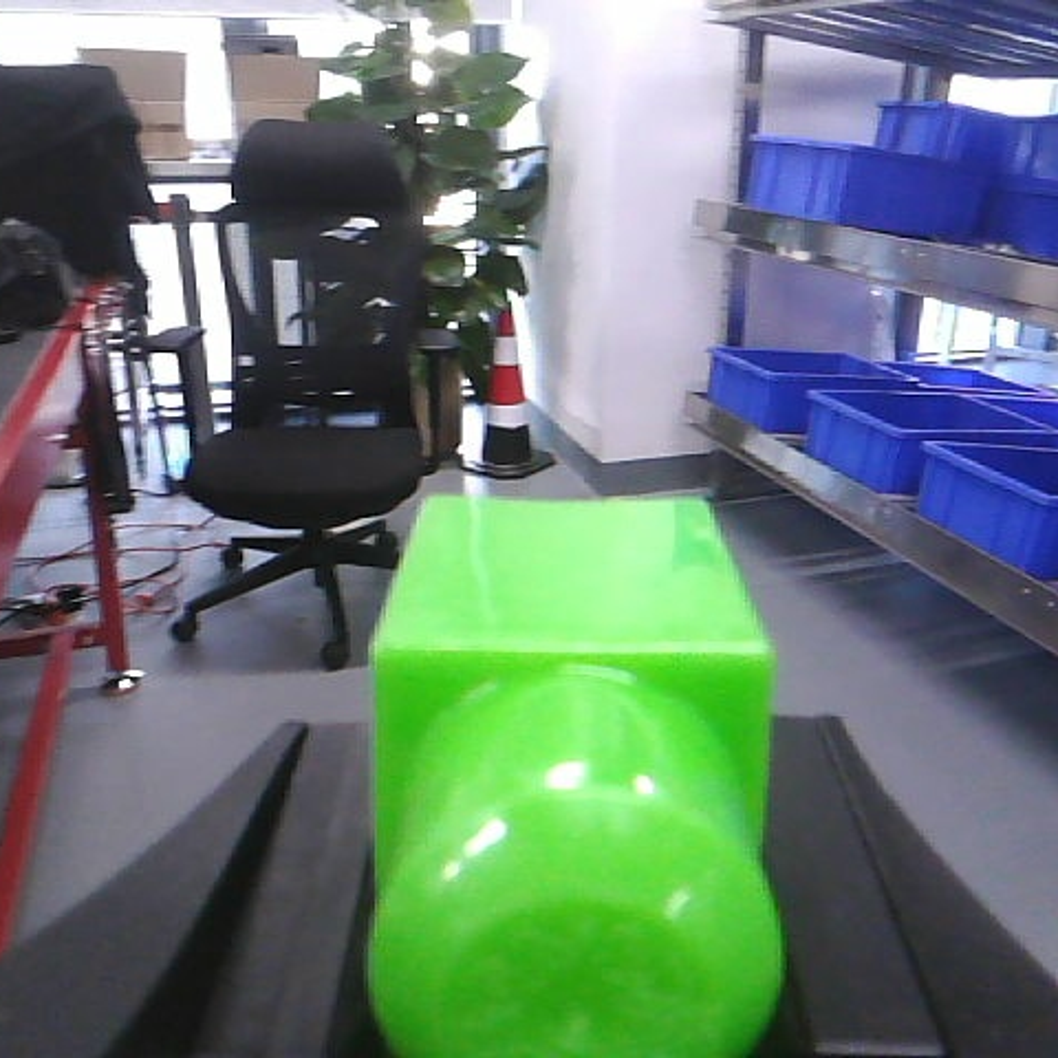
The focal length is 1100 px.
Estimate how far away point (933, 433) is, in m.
2.274
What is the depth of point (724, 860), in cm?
7.6
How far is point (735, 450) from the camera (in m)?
2.759
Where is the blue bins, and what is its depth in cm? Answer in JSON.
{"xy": [1008, 497], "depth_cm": 194.1}
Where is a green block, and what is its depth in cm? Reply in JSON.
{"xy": [571, 629], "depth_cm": 9.0}
